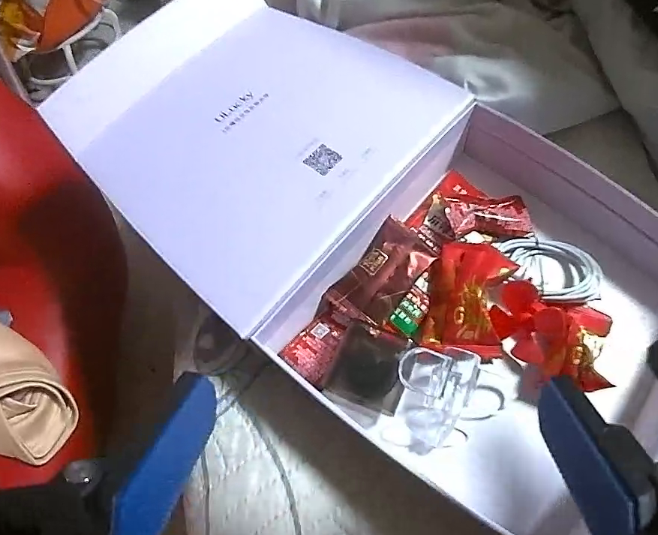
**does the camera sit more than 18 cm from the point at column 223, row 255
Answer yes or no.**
yes

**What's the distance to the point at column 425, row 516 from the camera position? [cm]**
24.0 cm

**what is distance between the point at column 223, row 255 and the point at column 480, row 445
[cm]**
19.0 cm

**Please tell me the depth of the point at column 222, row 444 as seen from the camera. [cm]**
25.7 cm

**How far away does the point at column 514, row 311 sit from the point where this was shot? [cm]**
26.5 cm

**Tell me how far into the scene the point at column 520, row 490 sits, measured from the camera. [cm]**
24.0 cm

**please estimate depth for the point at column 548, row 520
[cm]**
22.9 cm

